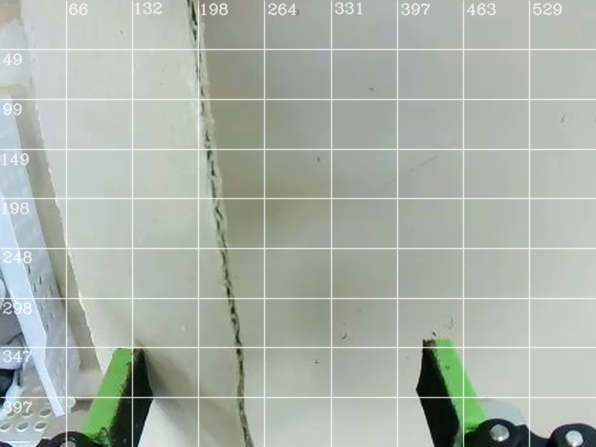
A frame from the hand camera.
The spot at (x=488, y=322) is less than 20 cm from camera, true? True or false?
false
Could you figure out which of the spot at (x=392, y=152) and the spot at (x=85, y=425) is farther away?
spot at (x=392, y=152)
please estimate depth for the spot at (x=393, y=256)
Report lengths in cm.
30.0
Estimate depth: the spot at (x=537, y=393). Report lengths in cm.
33.7
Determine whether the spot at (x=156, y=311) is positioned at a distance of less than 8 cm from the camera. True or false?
false
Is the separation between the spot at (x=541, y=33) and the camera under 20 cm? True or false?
false
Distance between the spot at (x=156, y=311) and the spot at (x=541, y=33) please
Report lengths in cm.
26.2
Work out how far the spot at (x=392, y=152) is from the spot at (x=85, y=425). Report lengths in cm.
22.1
